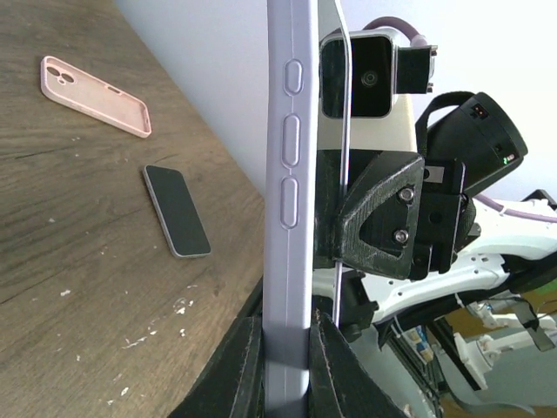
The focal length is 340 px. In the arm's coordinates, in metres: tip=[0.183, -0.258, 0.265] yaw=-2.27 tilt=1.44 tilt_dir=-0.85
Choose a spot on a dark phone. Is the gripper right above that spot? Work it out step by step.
Dark phone: at (180, 222)
Going straight down, the gripper lands: below the picture
Gap right in the picture ≈ 0.063 m
Gap up in the picture ≈ 0.322 m
Picture right, in the arm's axes = (cos(yaw), sin(yaw)) = (cos(-2.27), sin(-2.27)) = (-0.644, -0.765)
Picture up, in the arm's axes = (-sin(yaw), cos(yaw)) = (0.765, -0.644)
Move = gap right × picture right + gap up × picture up = 0.063 × (-0.644, -0.765) + 0.322 × (0.765, -0.644) = (0.206, -0.256) m
New position = tip + move = (0.183, -0.258) + (0.206, -0.256) = (0.389, -0.514) m
Length of the move = √(0.206² + (-0.256)²) = 0.329 m
Lined up (within 0.02 m)? 0.329 ≥ 0.02, so no
